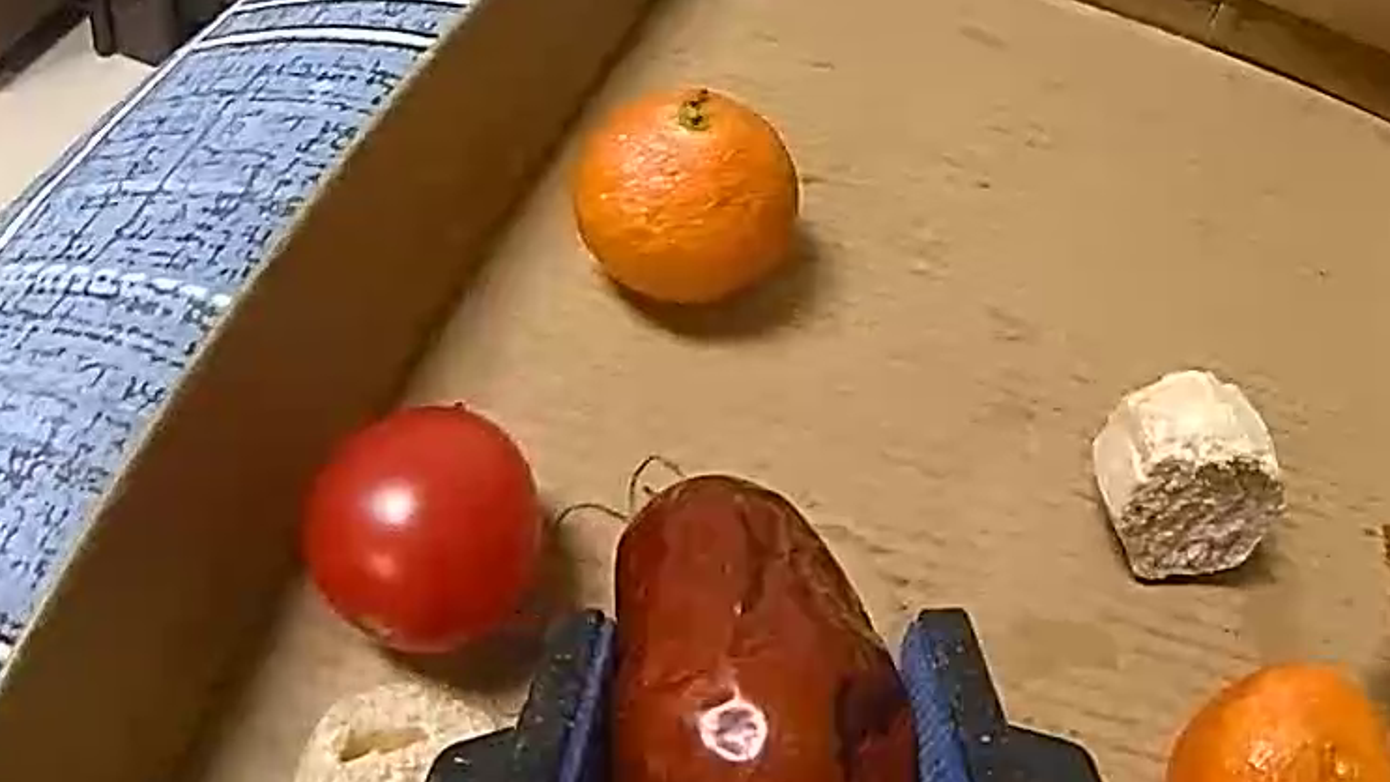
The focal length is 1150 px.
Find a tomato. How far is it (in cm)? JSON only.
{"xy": [419, 522], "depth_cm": 13.0}
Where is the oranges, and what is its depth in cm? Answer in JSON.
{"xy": [685, 195], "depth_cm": 17.0}
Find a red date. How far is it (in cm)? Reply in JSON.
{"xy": [752, 709], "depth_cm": 9.9}
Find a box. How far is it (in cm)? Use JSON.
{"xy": [320, 283], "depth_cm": 15.0}
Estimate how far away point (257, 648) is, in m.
0.14
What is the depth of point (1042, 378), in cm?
18.8
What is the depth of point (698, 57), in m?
0.23
